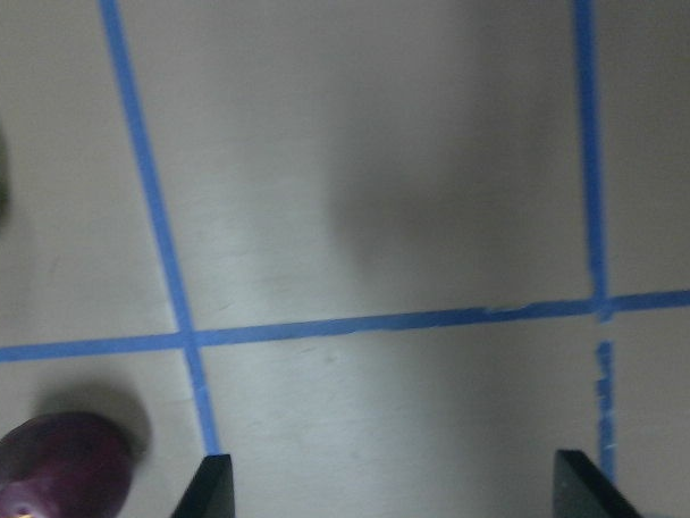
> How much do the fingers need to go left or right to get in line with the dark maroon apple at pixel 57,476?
6.3 inches to the left.
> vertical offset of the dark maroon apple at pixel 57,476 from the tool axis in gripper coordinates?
2.2 inches down.
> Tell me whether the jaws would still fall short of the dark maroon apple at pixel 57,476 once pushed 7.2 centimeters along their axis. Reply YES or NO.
YES.
